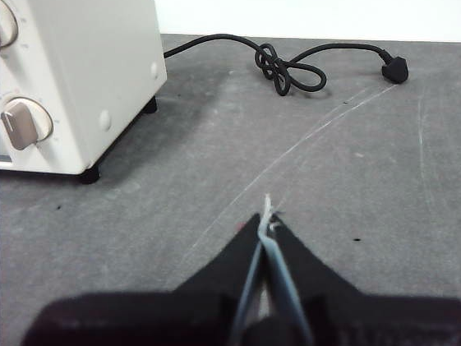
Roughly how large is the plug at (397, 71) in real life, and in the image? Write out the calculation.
Physical span ≈ 3.4 cm
Opposite edges: (390, 62), (405, 81)
Span in pixels = √((405 − 390)² + (81 − 62)²) = 24 px
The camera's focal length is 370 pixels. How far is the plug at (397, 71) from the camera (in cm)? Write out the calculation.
Distance from the camera = focal length × physical span ÷ span in pixels = 370 × 3.4 ÷ 24 = 52.4 cm
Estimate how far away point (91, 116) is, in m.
0.31
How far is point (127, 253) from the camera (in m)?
0.27
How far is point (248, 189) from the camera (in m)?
0.34
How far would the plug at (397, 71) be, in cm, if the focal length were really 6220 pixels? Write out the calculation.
Distance from the camera = focal length × physical span ÷ span in pixels = 6220 × 3.4 ÷ 24 = 881.2 cm
